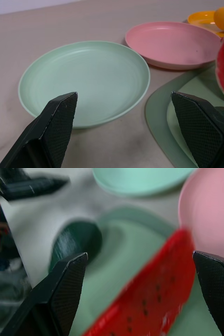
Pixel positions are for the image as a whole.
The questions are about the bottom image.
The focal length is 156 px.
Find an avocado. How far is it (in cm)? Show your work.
Position in the image: (75, 246)
Edge pixels: (52, 249), (101, 236)
Apparent size = sqrt((101 - 52)^2 + (249 - 236)^2) = 51 px
Actual size: about 6.2 cm
Depth = focal length * actual size / apparent size = 156 * 6.2 / 51 = 19.0 cm
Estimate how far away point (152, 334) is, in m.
0.129
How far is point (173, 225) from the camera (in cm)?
19.2
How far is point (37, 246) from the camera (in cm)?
26.6
